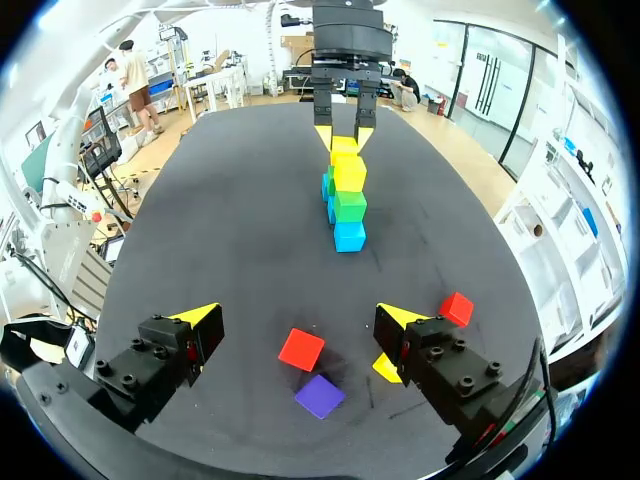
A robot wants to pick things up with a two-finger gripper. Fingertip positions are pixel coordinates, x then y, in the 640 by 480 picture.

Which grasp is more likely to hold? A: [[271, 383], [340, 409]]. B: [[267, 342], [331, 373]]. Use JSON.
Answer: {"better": "B", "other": "misses"}

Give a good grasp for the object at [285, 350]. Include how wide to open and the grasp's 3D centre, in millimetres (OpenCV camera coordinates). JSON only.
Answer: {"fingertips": [[277, 341], [327, 362]], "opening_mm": 52, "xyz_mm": [-4, 111, 174]}

